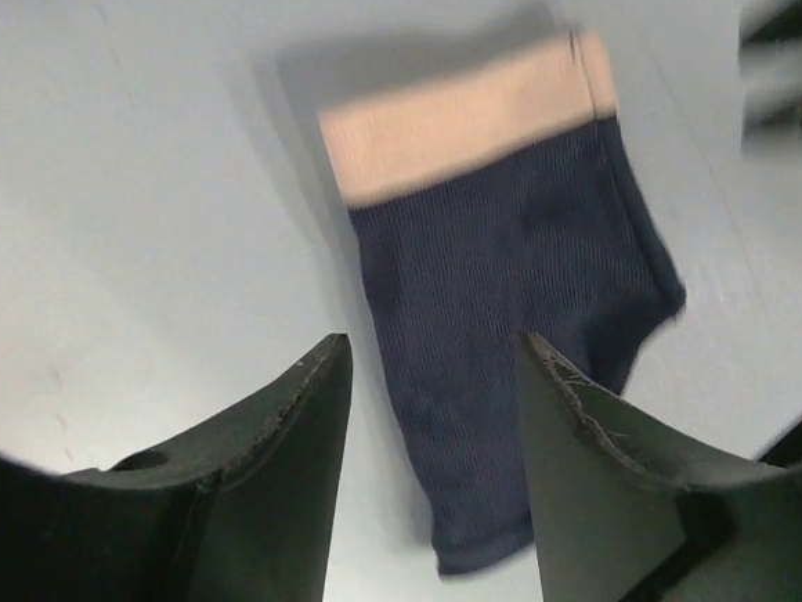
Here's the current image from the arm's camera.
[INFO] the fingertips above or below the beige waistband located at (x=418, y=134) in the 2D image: below
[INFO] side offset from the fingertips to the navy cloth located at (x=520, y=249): right 4.1 cm
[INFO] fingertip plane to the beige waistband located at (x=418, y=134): 11.6 cm
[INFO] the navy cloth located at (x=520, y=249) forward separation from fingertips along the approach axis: 10.8 cm
